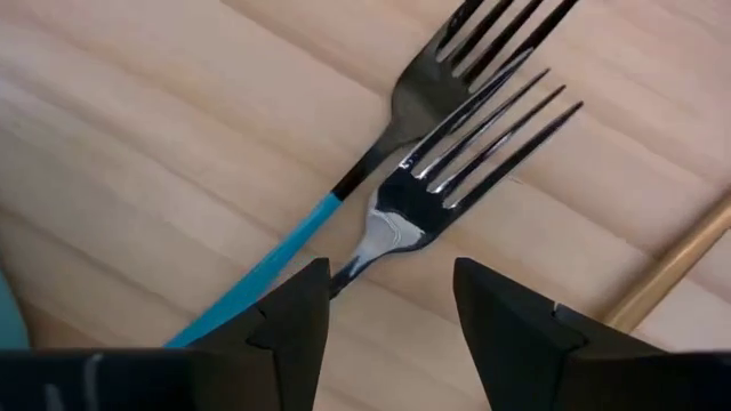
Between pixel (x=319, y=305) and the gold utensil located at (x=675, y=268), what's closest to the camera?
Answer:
Pixel (x=319, y=305)
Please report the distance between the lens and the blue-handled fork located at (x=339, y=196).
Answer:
Around 11.7 centimeters
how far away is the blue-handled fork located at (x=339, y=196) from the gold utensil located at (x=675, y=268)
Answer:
Around 11.0 centimeters
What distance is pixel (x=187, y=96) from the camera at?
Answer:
Around 12.0 centimeters
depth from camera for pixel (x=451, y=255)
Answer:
Around 11.9 centimeters
